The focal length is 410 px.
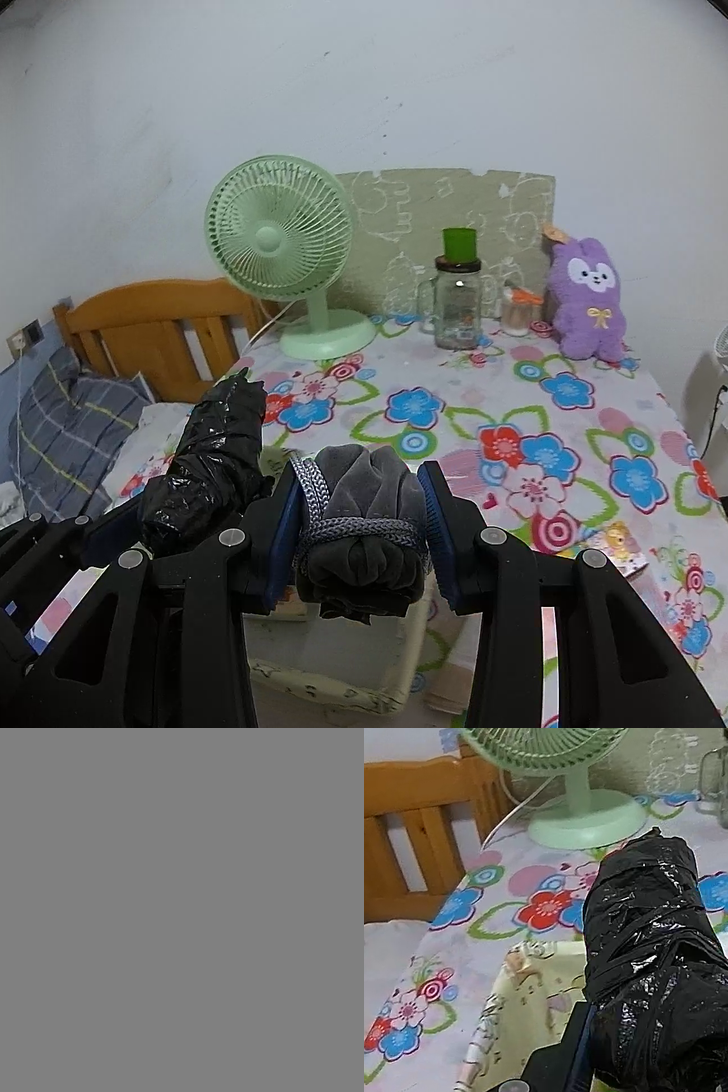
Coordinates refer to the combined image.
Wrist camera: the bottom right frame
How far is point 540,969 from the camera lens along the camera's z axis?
24.6 cm

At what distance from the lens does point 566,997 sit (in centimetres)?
25.5

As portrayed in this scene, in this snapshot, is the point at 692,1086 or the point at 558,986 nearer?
the point at 692,1086

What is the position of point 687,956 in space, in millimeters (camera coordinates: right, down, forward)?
(40, 14, 111)

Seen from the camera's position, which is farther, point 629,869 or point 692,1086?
point 629,869

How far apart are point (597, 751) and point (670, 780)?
237 millimetres

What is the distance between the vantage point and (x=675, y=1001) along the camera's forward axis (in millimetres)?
89

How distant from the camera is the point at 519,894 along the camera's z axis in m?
0.472

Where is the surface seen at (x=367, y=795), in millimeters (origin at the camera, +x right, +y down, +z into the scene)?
(-369, -221, 740)

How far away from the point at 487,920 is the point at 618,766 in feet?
1.189

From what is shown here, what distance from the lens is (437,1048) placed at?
1.036 feet

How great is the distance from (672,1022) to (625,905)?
5.2 cm

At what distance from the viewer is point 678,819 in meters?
0.556

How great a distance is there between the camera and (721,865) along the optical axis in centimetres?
44.4

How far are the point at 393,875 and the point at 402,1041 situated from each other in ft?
1.981

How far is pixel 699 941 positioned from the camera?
0.112m
